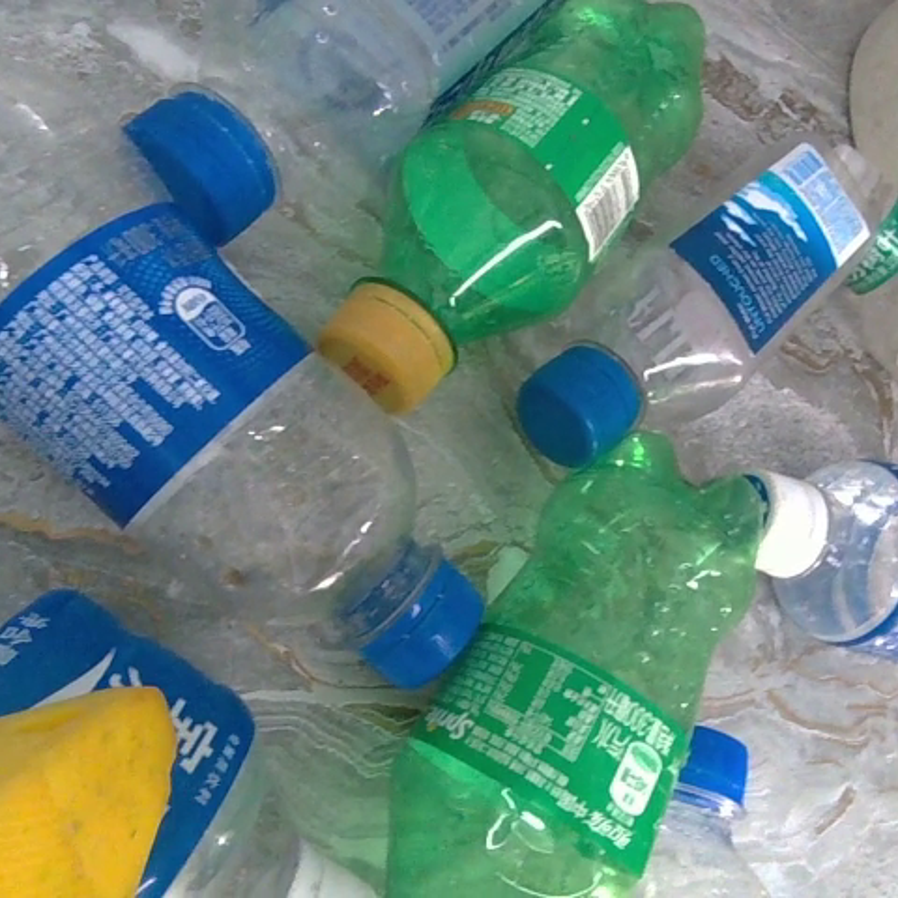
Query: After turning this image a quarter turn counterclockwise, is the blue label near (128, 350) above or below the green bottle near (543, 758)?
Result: below
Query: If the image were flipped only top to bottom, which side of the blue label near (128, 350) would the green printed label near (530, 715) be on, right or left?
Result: right
